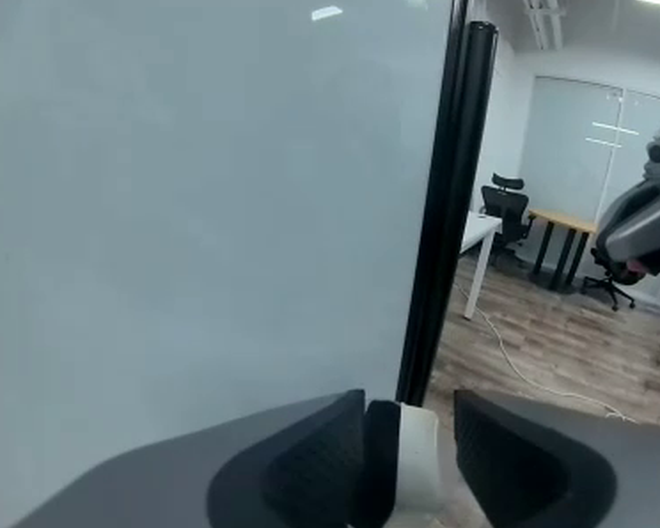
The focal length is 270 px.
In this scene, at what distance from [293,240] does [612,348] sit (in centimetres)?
251.7

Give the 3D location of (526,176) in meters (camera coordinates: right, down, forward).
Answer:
(2.334, -1.108, 2.588)

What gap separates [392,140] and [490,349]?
178.1 cm

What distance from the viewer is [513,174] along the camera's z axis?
2.700m

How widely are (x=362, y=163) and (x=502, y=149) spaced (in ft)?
11.262

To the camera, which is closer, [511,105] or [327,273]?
[327,273]

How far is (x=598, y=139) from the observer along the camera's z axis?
1871 mm

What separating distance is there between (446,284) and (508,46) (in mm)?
3638

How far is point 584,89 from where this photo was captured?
1.828 m

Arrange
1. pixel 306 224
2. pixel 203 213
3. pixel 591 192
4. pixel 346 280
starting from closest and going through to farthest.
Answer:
1. pixel 203 213
2. pixel 306 224
3. pixel 346 280
4. pixel 591 192

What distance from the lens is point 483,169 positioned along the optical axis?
2.458 metres

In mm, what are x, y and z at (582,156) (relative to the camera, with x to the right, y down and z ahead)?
(2813, -1283, 2056)

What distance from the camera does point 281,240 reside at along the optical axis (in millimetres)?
82

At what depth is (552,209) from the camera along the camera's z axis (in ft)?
8.048

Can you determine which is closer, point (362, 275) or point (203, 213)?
point (203, 213)

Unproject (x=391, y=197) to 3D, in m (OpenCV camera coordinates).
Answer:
(0.027, -0.030, 0.116)

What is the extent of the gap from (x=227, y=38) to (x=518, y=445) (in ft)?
0.403

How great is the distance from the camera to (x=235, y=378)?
8.4 centimetres

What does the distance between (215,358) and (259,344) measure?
0.050 feet

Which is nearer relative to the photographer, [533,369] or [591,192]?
[533,369]

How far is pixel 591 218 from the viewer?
2141 mm

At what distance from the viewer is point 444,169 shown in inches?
5.41

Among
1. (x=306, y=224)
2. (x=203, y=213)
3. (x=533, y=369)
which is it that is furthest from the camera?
(x=533, y=369)
